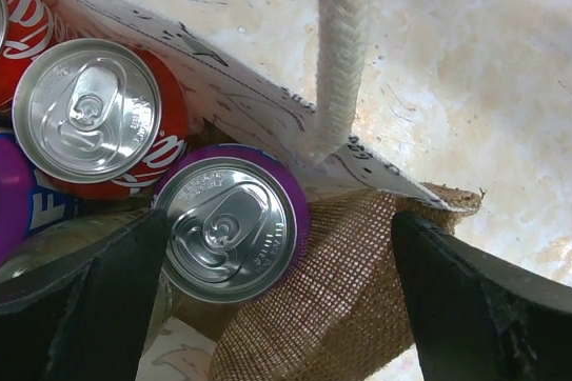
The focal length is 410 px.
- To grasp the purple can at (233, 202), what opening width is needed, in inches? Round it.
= 2
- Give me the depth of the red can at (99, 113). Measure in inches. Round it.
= 6
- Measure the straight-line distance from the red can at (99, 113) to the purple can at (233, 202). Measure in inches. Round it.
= 2
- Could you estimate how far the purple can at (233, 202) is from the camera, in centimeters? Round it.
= 14
